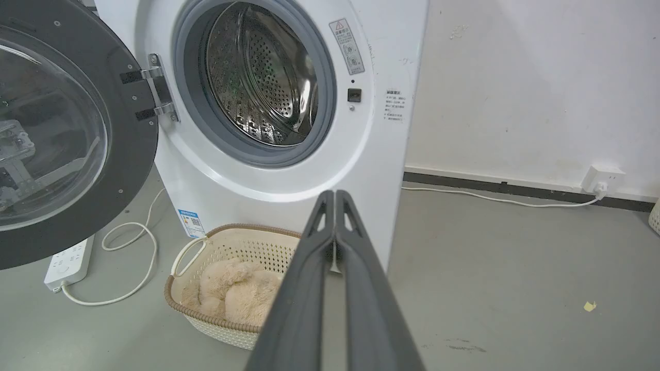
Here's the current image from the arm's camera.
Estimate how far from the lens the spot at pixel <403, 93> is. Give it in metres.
0.380 metres
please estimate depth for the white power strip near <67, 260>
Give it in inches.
28.2 inches
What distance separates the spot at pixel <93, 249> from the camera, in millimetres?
795 millimetres
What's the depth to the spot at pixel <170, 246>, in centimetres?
79.1 centimetres
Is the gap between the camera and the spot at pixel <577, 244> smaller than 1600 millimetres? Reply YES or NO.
YES
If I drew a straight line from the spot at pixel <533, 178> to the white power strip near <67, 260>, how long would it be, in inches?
61.1 inches
